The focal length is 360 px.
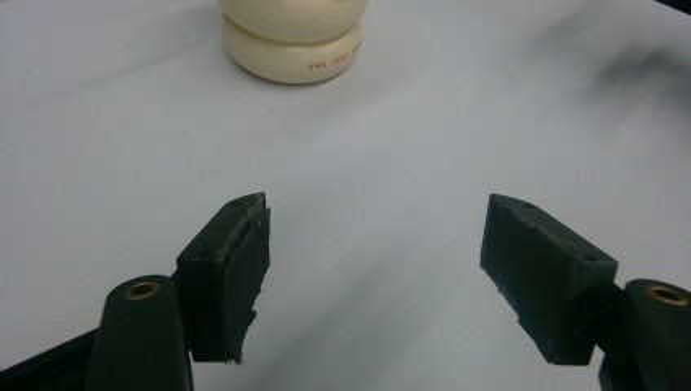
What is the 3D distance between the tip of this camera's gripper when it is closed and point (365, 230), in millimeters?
84

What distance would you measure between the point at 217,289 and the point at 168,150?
0.554 feet

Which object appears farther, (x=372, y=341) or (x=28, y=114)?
(x=28, y=114)

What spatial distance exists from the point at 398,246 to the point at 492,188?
0.080m

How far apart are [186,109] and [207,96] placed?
17 millimetres

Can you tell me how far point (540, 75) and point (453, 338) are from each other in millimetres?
247

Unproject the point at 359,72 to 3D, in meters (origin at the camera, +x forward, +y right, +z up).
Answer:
(0.273, 0.010, 0.095)

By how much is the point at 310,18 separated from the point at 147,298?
0.191 meters

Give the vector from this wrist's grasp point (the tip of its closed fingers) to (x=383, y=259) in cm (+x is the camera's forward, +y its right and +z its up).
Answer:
(7.5, 1.1, -2.7)

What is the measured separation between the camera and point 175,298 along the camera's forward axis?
0.209 feet

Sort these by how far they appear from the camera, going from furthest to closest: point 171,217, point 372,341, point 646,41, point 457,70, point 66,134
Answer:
point 646,41
point 457,70
point 66,134
point 171,217
point 372,341

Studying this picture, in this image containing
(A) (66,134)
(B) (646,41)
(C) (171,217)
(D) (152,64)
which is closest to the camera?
(C) (171,217)

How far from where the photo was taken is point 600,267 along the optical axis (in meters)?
0.067

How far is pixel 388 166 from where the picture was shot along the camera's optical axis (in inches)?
8.85

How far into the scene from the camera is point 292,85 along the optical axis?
25.4 cm

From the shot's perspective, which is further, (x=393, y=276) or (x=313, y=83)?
(x=313, y=83)

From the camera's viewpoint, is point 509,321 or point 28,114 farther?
point 28,114

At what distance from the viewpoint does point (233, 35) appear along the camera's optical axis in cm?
23.3

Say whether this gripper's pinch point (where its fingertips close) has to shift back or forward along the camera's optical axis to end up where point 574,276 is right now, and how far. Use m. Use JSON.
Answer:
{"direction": "back", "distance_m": 0.045}

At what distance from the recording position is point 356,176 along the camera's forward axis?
217mm

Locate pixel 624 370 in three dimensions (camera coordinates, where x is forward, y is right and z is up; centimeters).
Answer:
(6.1, 4.8, -3.0)

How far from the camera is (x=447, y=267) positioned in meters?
0.191

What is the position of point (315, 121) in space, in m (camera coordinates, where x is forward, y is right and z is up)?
(0.238, -0.021, 0.050)

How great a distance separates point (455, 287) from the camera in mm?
185

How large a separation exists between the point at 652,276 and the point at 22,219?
1.130 ft

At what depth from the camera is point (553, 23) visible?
35.8 centimetres

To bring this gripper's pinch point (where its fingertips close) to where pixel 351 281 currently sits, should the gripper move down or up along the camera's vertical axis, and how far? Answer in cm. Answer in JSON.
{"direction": "down", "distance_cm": 3.6}
